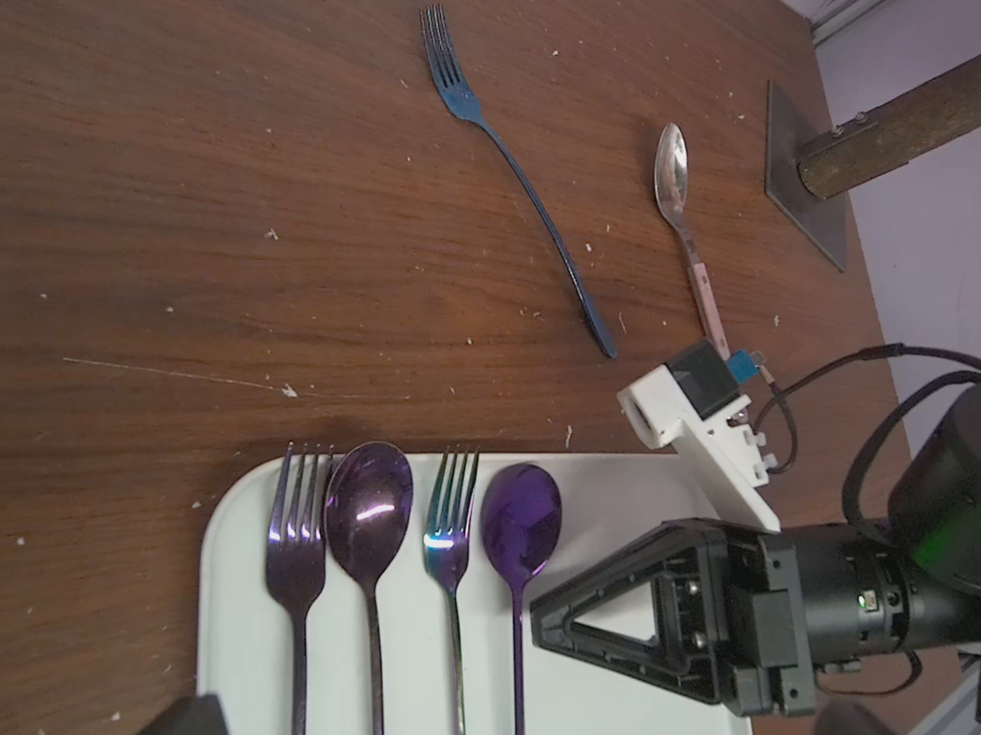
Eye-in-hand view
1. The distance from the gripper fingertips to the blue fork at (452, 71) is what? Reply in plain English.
Straight-line range from the fingertips to the blue fork at (452, 71): 0.373 m.
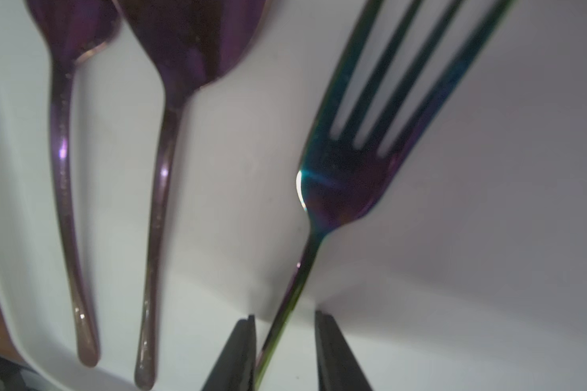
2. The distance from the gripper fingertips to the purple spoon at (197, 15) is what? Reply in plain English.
Straight-line range from the fingertips to the purple spoon at (197, 15): 0.093 m.
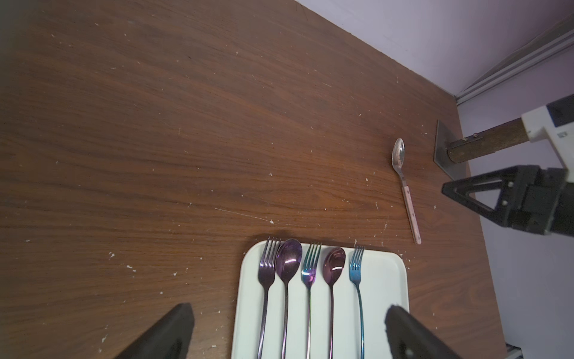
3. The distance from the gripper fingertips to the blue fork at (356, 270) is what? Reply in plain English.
Straight-line range from the fingertips to the blue fork at (356, 270): 0.288 m.
